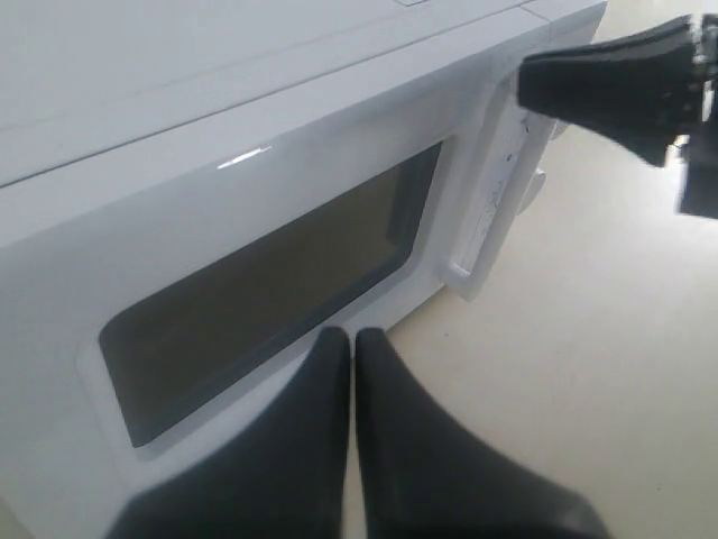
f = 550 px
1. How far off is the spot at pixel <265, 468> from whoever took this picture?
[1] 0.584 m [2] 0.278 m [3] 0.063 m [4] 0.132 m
3
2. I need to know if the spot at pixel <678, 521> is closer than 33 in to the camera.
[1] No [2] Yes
2
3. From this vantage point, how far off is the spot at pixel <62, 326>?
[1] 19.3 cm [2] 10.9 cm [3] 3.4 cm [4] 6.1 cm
1
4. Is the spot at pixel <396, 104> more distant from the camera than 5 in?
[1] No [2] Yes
2
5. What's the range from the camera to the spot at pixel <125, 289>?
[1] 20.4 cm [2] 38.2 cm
1
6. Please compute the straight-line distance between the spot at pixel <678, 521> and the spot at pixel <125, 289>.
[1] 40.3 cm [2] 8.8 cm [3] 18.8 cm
1
